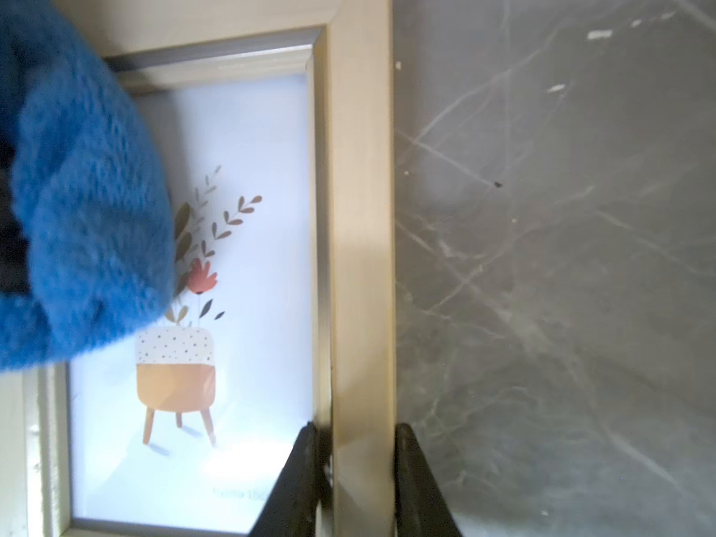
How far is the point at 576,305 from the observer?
0.096 m

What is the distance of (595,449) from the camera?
96 mm

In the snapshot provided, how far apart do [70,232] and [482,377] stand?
0.397 feet

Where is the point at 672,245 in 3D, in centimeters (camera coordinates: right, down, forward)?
(9.3, -0.6, 9.4)

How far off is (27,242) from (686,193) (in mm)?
181

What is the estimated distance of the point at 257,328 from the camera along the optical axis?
10.0 centimetres

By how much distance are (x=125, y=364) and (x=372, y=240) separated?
9.9cm

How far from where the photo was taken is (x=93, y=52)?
7.6cm

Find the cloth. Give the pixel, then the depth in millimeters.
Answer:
(87, 208), 73 millimeters

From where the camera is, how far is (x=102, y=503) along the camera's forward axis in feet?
0.350

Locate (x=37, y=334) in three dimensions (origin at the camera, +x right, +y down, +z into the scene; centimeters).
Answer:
(-8.7, 1.7, 7.7)

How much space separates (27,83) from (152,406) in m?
0.095

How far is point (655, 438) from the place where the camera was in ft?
0.311

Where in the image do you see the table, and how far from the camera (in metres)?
(562, 279), 0.097 metres

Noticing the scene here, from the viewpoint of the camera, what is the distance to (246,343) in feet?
0.330

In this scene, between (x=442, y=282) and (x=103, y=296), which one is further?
(x=442, y=282)

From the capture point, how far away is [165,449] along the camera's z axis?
10.4 centimetres
